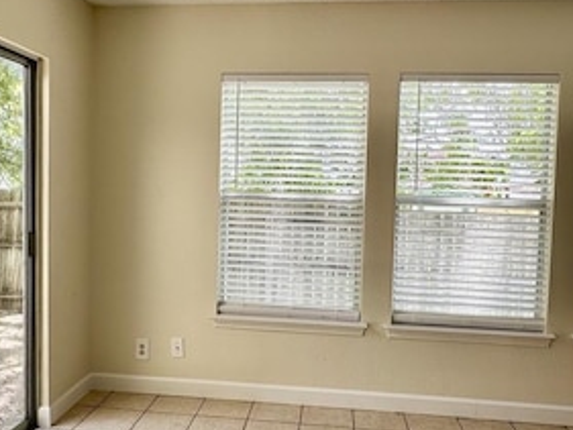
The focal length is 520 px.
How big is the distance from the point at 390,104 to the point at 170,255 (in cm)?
168

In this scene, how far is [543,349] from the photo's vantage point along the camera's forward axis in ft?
10.4

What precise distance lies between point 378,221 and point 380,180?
9.9 inches

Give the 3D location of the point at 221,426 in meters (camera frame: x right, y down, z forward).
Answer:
(-0.38, 1.22, 2.96)

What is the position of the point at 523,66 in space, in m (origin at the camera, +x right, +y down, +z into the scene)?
(1.37, -0.87, 3.09)

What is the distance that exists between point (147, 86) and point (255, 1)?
34.1 inches

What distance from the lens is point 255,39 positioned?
320 cm

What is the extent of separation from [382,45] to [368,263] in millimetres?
1332

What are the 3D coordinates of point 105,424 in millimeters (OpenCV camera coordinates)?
(-1053, 1210, 2928)

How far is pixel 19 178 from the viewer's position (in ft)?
8.99

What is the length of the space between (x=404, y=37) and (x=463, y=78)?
428 mm

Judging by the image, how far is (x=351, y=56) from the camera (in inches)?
125

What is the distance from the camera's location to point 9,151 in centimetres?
264

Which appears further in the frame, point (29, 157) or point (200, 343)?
point (200, 343)

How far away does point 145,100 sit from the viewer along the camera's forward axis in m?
3.29

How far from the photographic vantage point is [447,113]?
3142 mm

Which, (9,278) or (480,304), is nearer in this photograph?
(9,278)

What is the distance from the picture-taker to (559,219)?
310 cm

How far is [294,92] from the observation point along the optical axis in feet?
10.6

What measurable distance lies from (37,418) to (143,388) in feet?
2.29
